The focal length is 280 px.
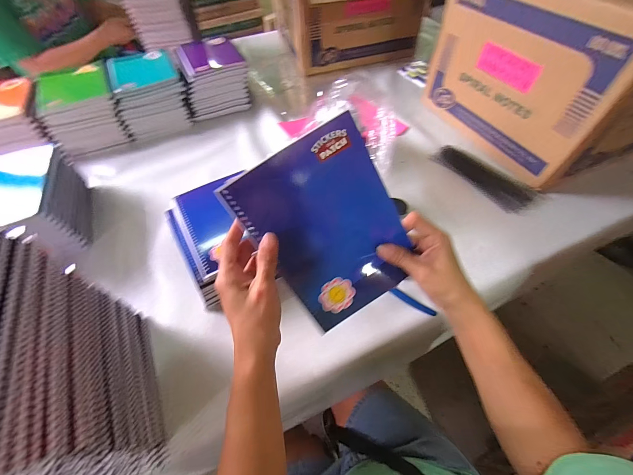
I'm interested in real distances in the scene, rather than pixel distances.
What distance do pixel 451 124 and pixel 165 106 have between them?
0.721m

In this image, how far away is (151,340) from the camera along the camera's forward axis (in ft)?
1.415

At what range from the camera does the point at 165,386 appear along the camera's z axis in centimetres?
39.9

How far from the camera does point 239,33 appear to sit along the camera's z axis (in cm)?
151.6

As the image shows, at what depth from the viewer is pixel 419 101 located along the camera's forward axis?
2.555 feet

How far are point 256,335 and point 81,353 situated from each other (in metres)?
0.185

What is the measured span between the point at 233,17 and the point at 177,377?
68.20 inches

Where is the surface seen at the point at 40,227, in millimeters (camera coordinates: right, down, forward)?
(-441, -16, 447)

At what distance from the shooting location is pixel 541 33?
47.7 centimetres

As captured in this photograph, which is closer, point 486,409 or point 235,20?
point 486,409

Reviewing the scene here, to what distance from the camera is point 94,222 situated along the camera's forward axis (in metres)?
0.578

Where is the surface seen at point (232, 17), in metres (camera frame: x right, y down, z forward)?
(-0.438, -1.149, 1.462)

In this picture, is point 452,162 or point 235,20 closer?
point 452,162

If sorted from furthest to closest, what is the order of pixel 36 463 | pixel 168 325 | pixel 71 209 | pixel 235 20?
pixel 235 20
pixel 71 209
pixel 168 325
pixel 36 463

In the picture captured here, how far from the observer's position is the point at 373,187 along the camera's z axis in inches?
11.19

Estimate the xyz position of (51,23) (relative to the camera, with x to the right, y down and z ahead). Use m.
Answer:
(-0.829, -0.670, 0.876)

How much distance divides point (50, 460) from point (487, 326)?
0.387m

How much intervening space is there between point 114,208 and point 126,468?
19.85 inches

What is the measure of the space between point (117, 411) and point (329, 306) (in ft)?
0.824

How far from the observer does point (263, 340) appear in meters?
0.255

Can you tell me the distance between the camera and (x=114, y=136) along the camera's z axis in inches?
28.26

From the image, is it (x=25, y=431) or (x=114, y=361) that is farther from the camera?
(x=114, y=361)

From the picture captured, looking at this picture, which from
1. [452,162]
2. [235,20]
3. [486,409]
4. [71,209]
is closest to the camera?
[486,409]
